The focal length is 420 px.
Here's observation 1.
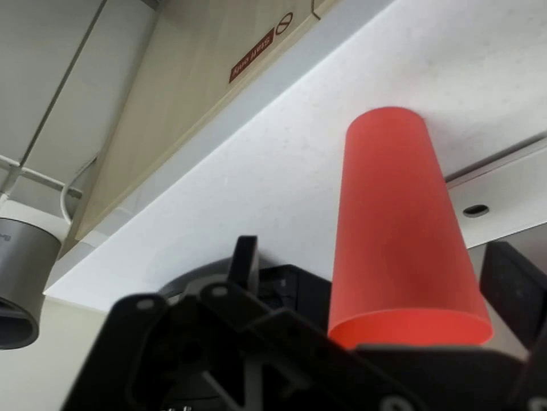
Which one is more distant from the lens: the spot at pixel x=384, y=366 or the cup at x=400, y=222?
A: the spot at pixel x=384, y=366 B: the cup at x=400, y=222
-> B
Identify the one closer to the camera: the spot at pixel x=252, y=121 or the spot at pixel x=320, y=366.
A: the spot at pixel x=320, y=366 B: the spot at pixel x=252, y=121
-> A
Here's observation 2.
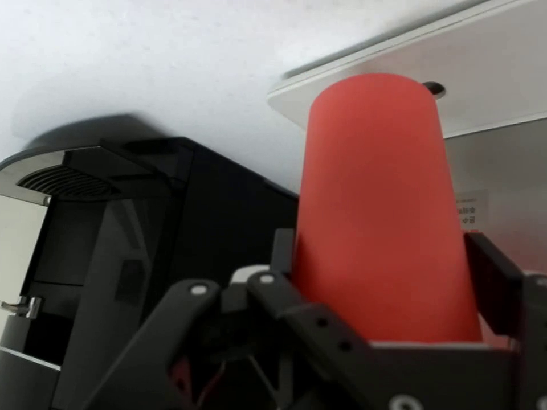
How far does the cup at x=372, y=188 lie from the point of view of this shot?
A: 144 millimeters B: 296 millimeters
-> A
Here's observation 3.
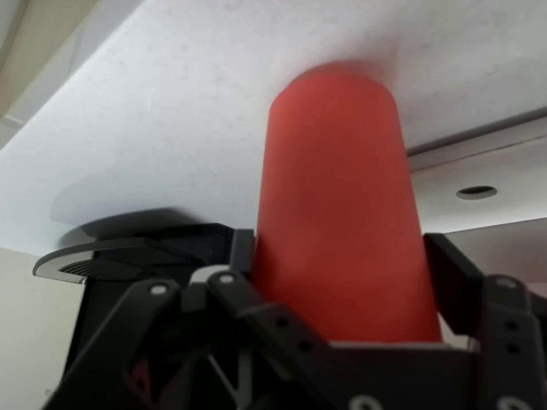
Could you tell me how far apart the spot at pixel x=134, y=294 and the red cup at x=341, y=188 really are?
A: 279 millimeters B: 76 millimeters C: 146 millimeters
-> B
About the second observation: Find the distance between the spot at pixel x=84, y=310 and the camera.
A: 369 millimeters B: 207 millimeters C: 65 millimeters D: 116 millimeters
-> A
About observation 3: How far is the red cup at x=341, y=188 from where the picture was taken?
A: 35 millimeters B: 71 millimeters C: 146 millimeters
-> C
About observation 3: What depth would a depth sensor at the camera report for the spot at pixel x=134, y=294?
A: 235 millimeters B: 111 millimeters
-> B
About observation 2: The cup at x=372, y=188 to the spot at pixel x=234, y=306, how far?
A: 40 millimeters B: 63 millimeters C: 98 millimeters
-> B
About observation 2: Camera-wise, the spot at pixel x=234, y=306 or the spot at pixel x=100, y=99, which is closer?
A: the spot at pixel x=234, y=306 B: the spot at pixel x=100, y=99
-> A
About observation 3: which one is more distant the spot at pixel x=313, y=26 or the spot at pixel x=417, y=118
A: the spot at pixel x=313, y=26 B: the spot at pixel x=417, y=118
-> B
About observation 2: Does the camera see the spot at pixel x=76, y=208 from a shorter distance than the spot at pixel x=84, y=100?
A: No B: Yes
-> A
